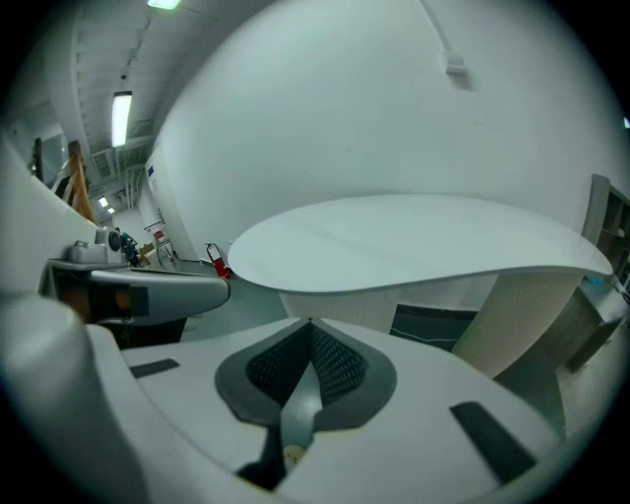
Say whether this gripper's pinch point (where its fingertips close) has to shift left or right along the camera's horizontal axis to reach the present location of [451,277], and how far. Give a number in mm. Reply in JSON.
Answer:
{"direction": "right", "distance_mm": 177}

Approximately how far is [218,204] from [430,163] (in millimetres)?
1585

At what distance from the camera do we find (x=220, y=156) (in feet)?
3.09

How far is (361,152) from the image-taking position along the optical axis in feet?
1.94

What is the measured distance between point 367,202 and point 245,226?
1027 mm

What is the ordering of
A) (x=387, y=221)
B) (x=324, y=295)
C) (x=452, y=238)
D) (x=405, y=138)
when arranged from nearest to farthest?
1. (x=324, y=295)
2. (x=452, y=238)
3. (x=387, y=221)
4. (x=405, y=138)

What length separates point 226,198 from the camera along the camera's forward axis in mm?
1129

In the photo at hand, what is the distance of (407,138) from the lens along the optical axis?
1.577 ft

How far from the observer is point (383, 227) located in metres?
0.30

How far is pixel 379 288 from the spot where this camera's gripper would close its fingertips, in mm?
99

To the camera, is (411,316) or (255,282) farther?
(411,316)

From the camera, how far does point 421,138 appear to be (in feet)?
1.49

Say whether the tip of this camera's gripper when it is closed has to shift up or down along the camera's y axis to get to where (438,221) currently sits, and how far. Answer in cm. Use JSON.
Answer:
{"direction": "up", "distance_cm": 11.4}

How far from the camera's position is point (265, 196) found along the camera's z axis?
94.2 cm

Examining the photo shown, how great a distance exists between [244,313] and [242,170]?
116.2 centimetres

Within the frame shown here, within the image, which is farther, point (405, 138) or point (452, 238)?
point (405, 138)

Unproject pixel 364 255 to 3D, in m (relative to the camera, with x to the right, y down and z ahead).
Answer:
(0.074, 0.011, 0.223)

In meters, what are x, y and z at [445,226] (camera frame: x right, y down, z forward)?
(0.275, -0.046, 0.258)

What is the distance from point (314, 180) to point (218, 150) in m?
0.88

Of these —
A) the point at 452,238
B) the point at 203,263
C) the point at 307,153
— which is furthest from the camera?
the point at 203,263

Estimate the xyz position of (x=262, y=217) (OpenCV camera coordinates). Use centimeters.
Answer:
(-39.7, -23.0, 104.7)

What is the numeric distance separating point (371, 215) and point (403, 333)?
80.0 centimetres

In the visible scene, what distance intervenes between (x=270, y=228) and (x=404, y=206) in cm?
42.3

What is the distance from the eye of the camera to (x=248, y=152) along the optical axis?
2.717 feet

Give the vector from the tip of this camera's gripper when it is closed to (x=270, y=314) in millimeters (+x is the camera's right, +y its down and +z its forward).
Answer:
(-375, 494, 1036)

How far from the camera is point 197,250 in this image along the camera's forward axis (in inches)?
78.82

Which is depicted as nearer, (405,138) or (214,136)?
(405,138)
